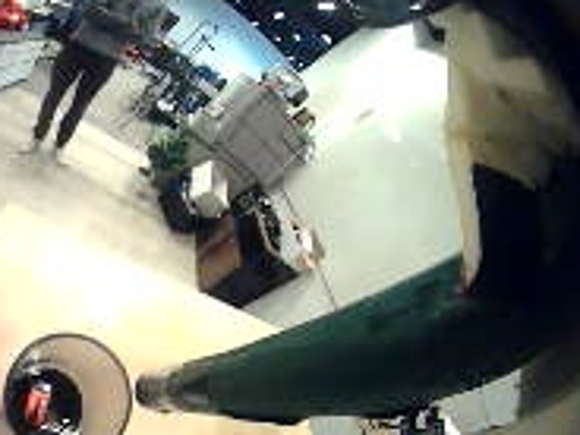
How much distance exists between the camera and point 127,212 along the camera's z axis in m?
1.586

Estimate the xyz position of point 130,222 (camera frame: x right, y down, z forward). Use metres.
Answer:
(-1.194, -0.020, 1.553)

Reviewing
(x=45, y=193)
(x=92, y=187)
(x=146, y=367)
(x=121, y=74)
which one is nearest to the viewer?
(x=146, y=367)

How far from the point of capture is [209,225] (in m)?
2.152

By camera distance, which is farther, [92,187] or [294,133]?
[294,133]

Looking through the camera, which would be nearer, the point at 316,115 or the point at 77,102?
the point at 77,102

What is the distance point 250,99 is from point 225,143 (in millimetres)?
445

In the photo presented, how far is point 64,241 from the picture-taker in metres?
0.366

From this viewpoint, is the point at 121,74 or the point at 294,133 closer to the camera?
the point at 294,133

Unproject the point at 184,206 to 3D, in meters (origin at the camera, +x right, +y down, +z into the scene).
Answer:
(-0.860, -0.123, 1.877)

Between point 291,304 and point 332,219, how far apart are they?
747mm

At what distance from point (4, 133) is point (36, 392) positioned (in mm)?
2075

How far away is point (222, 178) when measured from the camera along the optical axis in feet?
7.479

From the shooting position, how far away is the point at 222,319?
700 mm

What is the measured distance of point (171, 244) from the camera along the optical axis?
1.832m

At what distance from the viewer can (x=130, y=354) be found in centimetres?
35.0

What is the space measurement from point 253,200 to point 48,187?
159.7cm

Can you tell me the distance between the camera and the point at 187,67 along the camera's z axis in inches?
130.73

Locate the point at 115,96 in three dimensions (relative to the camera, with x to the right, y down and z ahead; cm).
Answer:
(-233.2, -203.7, 281.6)

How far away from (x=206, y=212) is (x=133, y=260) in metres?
0.788

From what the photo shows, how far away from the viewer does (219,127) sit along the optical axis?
210.3 cm

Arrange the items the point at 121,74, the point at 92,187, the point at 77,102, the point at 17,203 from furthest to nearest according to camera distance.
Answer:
the point at 121,74 → the point at 92,187 → the point at 77,102 → the point at 17,203

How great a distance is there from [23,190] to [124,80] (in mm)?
3920
